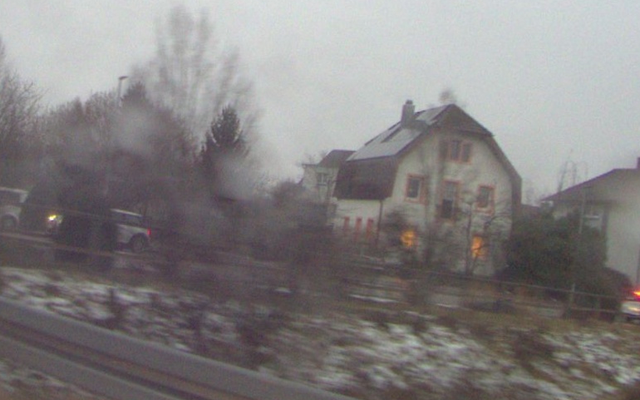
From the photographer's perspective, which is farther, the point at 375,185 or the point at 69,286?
the point at 375,185

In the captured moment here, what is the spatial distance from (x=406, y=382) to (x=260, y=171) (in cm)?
610

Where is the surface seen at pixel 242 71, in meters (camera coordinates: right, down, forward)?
(-1.77, -2.79, 18.44)

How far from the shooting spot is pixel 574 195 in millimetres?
56105

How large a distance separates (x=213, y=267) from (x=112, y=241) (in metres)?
7.66

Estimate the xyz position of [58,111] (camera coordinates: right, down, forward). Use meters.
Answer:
(-14.98, -4.92, 45.38)

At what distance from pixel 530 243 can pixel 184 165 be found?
1426 inches

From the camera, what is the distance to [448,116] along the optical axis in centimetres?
2688

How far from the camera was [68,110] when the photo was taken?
148ft

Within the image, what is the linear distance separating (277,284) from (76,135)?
39.6 metres

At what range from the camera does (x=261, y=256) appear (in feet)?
28.3

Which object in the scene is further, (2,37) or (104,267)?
(104,267)

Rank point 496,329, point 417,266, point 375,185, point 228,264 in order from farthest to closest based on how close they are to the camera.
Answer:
point 375,185 > point 417,266 > point 496,329 > point 228,264

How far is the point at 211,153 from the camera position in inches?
706

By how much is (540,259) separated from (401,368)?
1437 inches

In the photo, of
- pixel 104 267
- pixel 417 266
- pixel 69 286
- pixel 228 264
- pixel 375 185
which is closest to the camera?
pixel 228 264

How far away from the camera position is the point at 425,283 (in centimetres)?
2220

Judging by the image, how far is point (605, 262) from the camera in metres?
50.9

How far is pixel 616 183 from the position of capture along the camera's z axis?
65228 mm

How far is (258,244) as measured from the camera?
8.44 metres

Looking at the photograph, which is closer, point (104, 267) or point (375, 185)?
point (104, 267)

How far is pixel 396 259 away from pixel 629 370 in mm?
7984

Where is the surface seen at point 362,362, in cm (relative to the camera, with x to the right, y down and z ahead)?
(70, 282, 1532)
